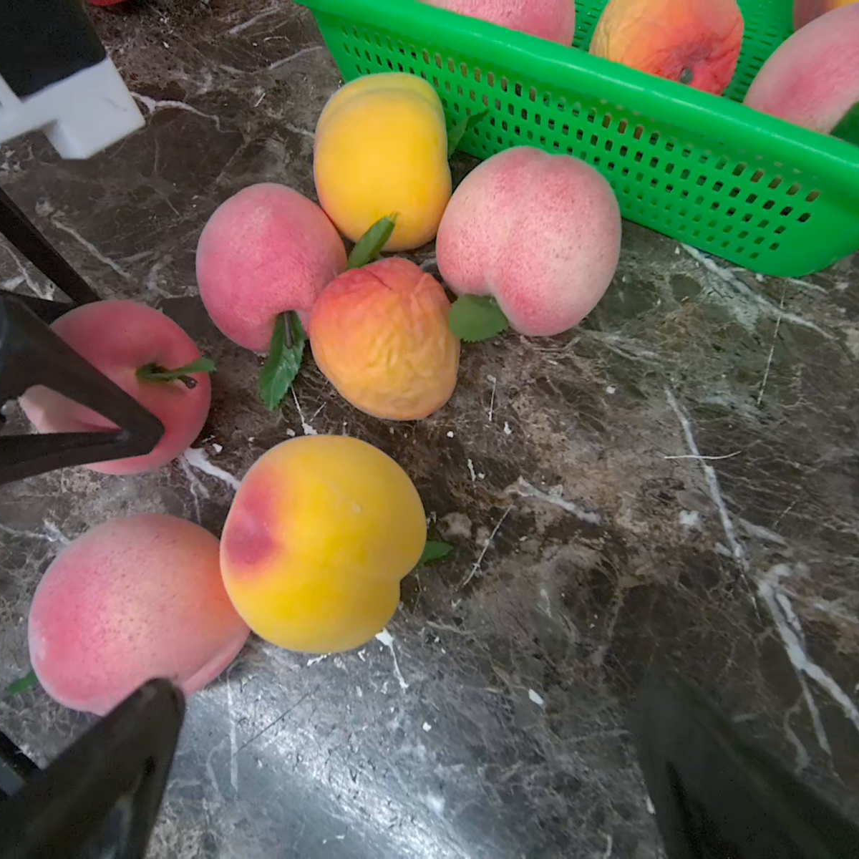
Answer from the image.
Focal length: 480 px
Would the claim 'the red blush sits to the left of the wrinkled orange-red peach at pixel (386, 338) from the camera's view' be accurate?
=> yes
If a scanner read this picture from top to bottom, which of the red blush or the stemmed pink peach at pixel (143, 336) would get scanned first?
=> the stemmed pink peach
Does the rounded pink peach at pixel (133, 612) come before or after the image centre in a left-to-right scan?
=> before
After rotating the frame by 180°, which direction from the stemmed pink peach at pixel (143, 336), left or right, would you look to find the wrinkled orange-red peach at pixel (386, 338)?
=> left
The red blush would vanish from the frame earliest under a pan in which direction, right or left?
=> right
